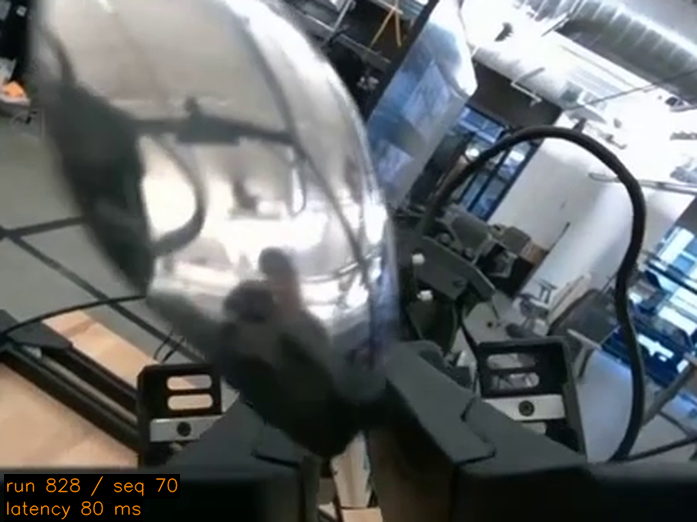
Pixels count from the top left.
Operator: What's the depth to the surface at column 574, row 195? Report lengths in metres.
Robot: 4.93
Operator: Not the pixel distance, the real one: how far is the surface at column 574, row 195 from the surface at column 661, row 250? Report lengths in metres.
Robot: 0.84
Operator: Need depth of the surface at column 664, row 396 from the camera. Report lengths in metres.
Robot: 4.67
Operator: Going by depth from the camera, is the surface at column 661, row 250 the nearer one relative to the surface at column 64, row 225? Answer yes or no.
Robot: no
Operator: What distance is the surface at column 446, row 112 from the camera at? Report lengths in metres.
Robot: 1.31
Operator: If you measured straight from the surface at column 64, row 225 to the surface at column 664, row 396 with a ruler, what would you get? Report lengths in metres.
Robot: 4.69
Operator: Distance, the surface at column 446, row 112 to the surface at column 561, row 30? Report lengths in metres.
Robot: 3.45
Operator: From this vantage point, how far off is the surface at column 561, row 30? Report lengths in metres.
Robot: 4.19
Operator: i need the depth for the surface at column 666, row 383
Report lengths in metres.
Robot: 4.72
